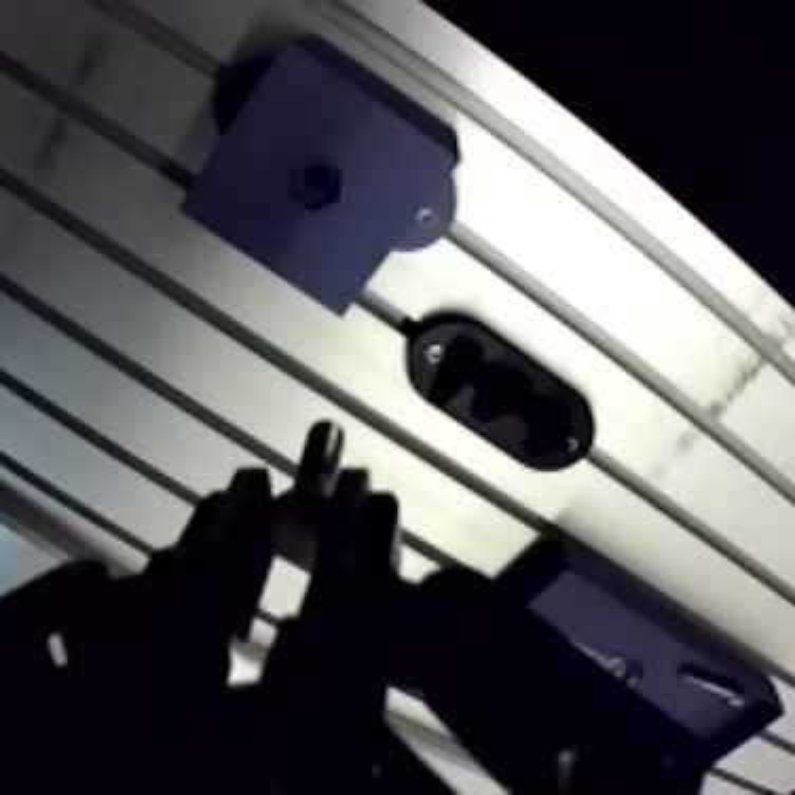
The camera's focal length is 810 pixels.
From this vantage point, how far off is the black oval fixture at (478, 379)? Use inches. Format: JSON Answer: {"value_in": 14.4}
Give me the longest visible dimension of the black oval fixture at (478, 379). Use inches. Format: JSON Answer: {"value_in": 4.2}
